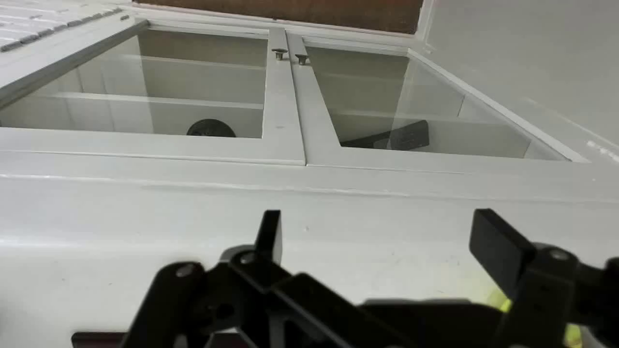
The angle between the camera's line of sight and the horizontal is 61 deg.
